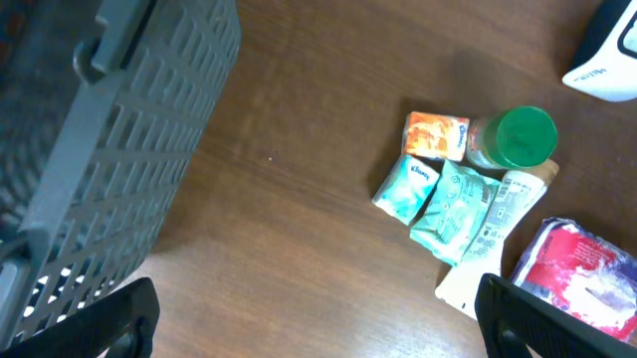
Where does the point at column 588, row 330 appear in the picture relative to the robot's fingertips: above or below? The point at column 588, row 330 appears below the robot's fingertips in the picture.
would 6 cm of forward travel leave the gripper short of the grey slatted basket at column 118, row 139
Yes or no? Yes.
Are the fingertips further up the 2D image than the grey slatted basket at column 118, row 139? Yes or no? No.
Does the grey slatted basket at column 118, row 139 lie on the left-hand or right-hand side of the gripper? With the gripper as reference, the grey slatted basket at column 118, row 139 sits to the left.
